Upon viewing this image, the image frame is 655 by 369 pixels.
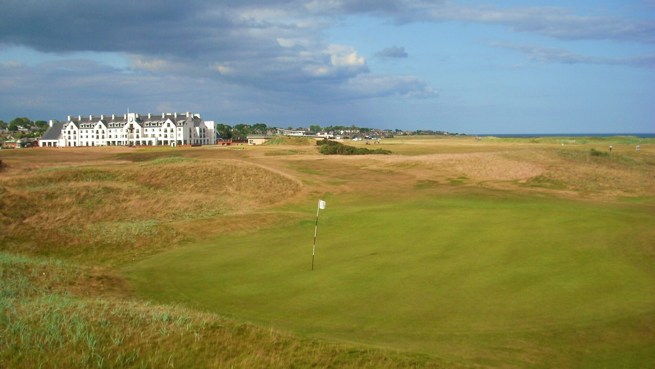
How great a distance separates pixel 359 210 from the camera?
91.6ft

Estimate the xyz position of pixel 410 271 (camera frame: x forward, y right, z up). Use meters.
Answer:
(14.18, 2.48, -2.61)

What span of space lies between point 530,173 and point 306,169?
22.8 metres

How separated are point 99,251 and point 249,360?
13.5 meters

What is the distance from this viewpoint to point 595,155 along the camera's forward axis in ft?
162

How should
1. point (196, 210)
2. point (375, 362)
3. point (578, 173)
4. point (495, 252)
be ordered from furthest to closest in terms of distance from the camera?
1. point (578, 173)
2. point (196, 210)
3. point (495, 252)
4. point (375, 362)

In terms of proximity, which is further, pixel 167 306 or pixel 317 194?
pixel 317 194

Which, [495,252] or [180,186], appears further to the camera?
[180,186]

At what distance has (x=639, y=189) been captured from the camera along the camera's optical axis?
117ft

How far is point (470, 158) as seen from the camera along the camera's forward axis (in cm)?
5100

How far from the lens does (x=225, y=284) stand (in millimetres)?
12969

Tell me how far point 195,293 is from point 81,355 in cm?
598

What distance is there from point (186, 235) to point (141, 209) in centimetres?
616

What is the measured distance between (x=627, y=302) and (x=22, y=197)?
80.0 ft

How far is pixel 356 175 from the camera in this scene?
152ft

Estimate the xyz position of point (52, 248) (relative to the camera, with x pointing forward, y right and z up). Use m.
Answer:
(18.23, -10.60, -2.48)

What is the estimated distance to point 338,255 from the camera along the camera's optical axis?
16.3 metres

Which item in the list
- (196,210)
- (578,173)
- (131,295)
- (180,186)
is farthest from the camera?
(578,173)

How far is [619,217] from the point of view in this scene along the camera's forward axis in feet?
78.9

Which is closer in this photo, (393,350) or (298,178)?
(393,350)

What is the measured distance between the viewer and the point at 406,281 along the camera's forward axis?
13234 millimetres

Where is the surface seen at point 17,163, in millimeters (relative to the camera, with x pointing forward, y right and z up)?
(47438, -31129, 2118)

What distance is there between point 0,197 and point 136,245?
794 centimetres
